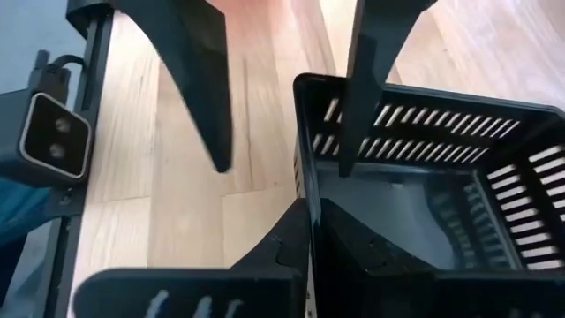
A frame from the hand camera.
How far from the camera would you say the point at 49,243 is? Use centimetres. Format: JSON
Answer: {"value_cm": 17.9}
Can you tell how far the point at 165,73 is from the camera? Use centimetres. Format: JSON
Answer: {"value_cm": 22.4}
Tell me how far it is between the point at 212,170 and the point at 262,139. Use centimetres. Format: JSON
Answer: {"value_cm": 4.0}
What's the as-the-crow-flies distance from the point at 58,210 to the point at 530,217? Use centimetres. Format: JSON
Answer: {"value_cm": 28.5}
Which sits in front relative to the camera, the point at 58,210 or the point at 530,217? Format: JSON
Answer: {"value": "point at 530,217"}
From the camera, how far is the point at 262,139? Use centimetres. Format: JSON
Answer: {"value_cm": 20.0}
